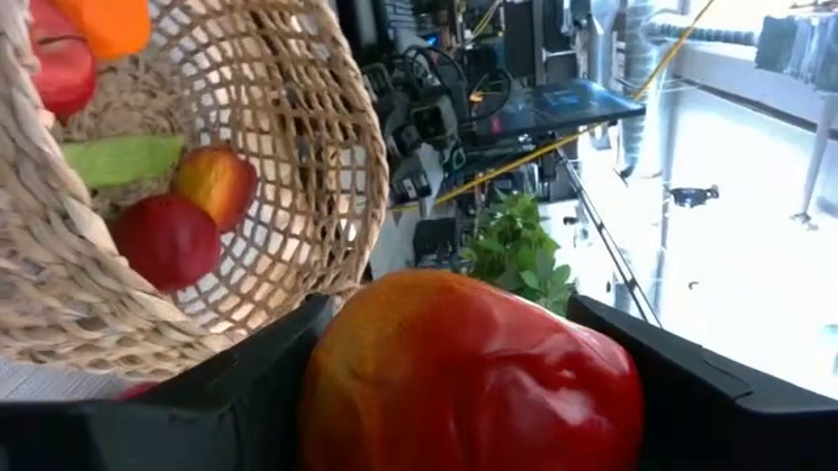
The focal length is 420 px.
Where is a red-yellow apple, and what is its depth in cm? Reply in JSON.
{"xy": [472, 381], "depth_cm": 6.7}
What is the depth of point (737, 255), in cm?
365.4
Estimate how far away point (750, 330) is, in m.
3.450
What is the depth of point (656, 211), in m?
4.673
